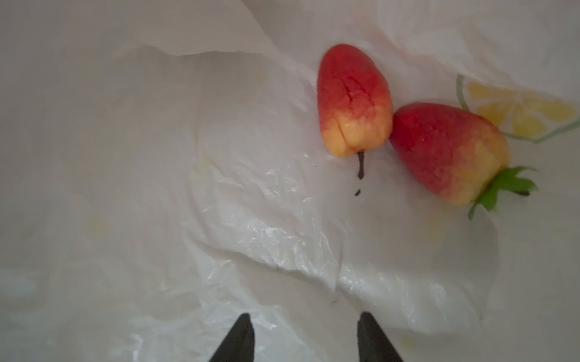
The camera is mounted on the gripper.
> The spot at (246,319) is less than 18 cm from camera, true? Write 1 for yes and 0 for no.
1
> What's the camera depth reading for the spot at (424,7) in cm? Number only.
20.6
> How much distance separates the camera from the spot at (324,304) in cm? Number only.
17.7
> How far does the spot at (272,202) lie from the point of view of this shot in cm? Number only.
19.4
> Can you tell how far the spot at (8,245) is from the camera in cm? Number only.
20.9
